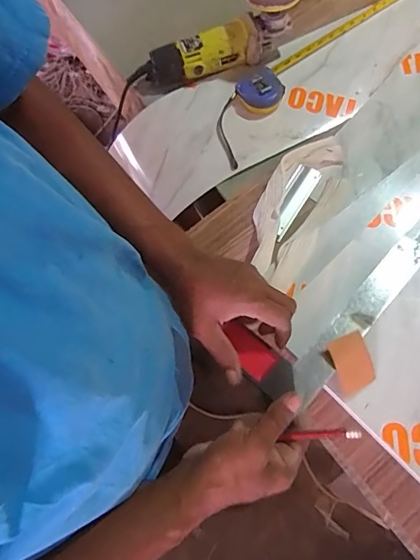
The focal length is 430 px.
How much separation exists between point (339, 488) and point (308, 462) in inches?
4.10

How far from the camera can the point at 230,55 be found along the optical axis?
694 millimetres

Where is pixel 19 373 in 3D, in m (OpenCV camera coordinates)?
(-0.103, 0.050, 0.247)

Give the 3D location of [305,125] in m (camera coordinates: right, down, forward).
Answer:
(0.153, -0.247, 0.669)

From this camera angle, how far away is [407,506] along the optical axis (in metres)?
0.496

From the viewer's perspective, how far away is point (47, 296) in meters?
0.273

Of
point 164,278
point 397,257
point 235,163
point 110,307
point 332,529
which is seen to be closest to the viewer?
point 110,307

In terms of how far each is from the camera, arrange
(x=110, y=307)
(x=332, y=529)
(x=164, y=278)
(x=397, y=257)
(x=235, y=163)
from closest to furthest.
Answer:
1. (x=110, y=307)
2. (x=164, y=278)
3. (x=397, y=257)
4. (x=235, y=163)
5. (x=332, y=529)

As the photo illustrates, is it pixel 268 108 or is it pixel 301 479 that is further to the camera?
pixel 301 479

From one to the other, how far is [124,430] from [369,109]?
0.615 m

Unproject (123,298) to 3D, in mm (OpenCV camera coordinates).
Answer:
(-69, 14, 359)

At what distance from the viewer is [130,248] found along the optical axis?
1.265 feet

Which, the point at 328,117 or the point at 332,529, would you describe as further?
the point at 332,529

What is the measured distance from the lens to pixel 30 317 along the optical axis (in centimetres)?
25.7

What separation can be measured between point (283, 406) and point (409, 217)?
28.9 centimetres

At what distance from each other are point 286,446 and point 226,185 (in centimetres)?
38.3

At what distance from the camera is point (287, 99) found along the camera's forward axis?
26.99 inches

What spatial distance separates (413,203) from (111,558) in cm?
49.6

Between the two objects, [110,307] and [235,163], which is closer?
[110,307]

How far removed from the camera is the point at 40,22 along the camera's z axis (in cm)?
33.9

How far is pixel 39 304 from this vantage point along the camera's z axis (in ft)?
0.870

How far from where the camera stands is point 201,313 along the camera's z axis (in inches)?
17.45

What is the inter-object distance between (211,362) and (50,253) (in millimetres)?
1160
